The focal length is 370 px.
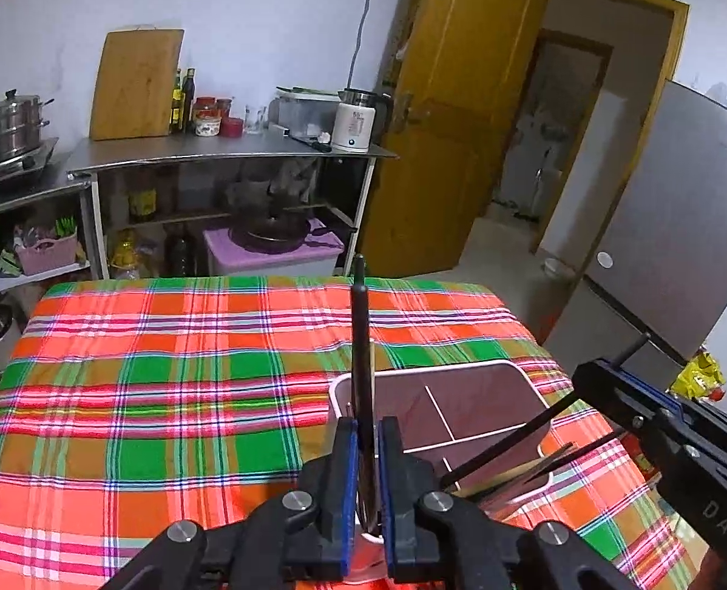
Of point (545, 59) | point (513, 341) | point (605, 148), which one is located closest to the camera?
point (513, 341)

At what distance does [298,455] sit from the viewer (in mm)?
304

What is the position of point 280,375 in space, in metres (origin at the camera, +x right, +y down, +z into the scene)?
(-0.086, 0.083, 0.374)

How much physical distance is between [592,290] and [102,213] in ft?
5.853

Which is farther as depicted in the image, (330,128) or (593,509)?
(330,128)

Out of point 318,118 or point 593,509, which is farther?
point 318,118

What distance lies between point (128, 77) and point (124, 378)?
4.276ft

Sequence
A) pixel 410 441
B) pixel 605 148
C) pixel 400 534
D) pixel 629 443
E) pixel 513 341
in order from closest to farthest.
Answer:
pixel 400 534 → pixel 410 441 → pixel 513 341 → pixel 629 443 → pixel 605 148

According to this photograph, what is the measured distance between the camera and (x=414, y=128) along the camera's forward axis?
1.531 m

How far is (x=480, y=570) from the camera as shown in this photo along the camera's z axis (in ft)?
0.170

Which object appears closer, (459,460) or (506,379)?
(459,460)

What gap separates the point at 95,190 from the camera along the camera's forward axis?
870 mm

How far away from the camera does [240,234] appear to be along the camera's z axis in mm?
1407

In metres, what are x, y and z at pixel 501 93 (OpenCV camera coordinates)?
(0.715, -1.090, 1.677)

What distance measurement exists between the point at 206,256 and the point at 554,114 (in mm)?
3450

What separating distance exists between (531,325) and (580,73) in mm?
2461

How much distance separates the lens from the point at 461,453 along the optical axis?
0.224 metres

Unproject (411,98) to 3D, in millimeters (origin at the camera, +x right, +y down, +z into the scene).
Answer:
(199, -844, 1429)

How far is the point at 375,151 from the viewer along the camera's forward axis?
1408 mm

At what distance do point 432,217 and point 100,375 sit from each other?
5.954ft

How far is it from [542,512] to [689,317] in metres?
0.982

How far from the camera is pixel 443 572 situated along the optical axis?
6.0 cm

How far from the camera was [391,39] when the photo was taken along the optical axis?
1548 millimetres
